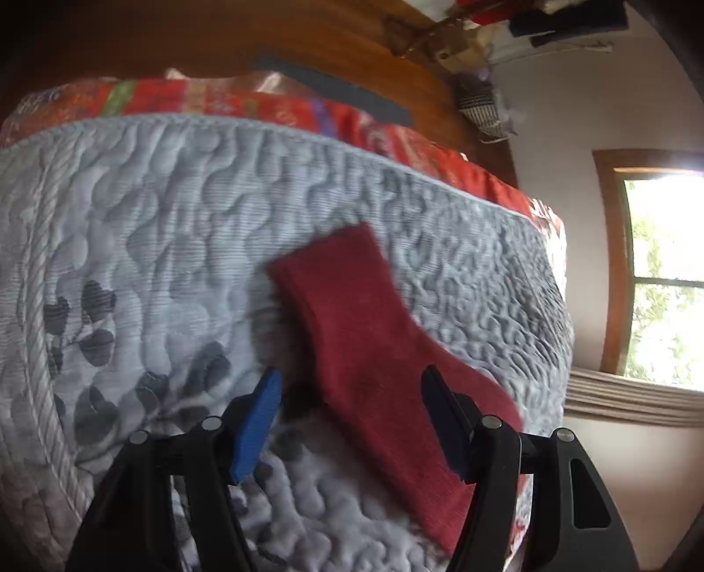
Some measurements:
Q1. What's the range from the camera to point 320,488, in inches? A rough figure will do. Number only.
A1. 5

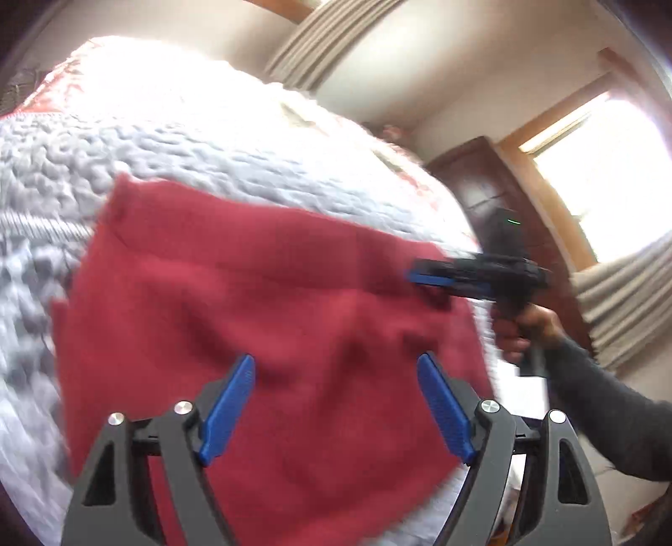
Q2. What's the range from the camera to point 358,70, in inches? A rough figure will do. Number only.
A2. 46

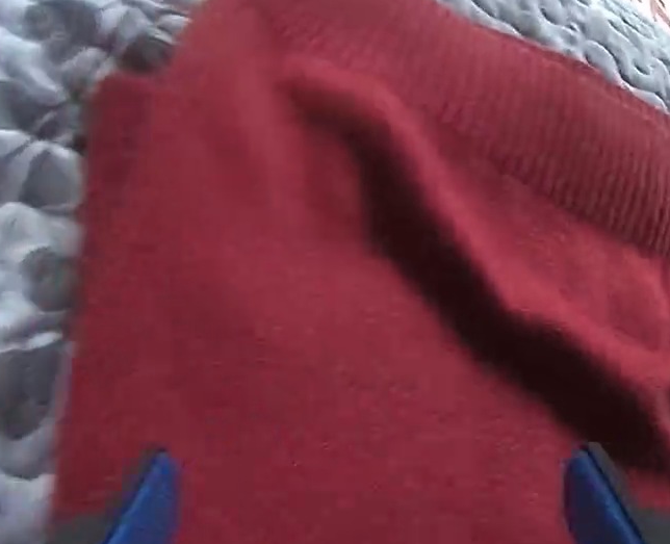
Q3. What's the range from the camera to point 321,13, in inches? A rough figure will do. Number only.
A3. 9

